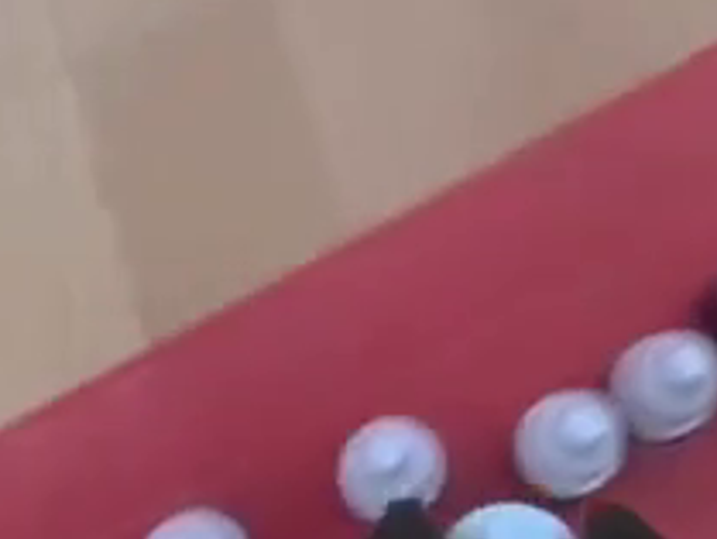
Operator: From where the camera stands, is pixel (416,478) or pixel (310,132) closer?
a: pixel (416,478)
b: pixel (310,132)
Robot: a
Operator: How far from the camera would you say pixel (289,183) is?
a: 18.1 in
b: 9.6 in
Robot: b
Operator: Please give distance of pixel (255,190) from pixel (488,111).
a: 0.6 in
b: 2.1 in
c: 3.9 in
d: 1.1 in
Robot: b
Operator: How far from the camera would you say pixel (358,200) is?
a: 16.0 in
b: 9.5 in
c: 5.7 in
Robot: b
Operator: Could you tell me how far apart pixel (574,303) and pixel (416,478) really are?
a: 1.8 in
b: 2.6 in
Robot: b
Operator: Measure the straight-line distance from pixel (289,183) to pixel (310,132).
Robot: 0.5 in.
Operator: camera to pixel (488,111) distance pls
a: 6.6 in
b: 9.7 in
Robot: b
